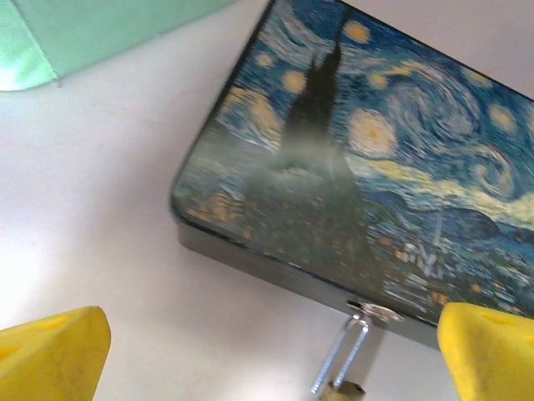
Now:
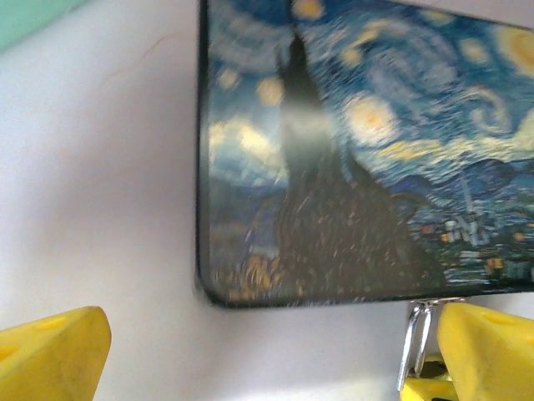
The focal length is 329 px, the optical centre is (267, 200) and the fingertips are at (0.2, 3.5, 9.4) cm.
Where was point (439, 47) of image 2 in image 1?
[466, 102]
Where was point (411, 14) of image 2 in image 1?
[451, 68]
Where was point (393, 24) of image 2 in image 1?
[428, 70]
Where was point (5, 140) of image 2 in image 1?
[85, 136]
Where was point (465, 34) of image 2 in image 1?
[497, 101]
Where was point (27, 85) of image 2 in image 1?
[112, 94]
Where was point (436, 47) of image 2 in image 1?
[463, 101]
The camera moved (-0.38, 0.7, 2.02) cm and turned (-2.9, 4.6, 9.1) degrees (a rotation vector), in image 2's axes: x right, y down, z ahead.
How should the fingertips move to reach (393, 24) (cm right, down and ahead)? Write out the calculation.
Match in image 1: (428, 70)
Lens distortion: small
With the camera's turn undone = (428, 70) rotated by (2.9, -4.6, -9.1) degrees = (376, 33)
Parallax in x = 376 - 393 = -17 px
Pixels from centre = 376 - 267 = 109 px
Depth = (focal length * move right - pixels from centre * move ahead) / parallax = (329 * (-0.38) - 109 * 2.02) / (-17) = (-125.02 - 220.18) / (-17) = -345.2 / (-17) = 20.3 cm
Right of the camera = (x - centre x) * depth / focal length = (393 - 267) * 20.3 / 329 = 7.8 cm
Down from the camera = (y - centre y) * depth / focal length = (24 - 200) * 20.3 / 329 = -10.9 cm
From the fingertips = (right, down, depth) - fingertips = (7.8, -10.9, 20.3) - (0.2, 3.5, 9.4) = (7.6, -14.4, 10.9) cm
Between the fingers? no
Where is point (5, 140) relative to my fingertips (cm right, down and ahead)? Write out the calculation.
Match in image 1: (85, 136)
Lens distortion: too large to triangulate
Estimated depth ~ 20.1 cm
Right of the camera ~ -16.2 cm
Down from the camera ~ -3.7 cm
From the fingertips = (right, down, depth) - fingertips = (-16.2, -3.7, 20.1) - (0.2, 3.5, 9.4) = (-16.4, -7.2, 10.7) cm
Between the fingers? no
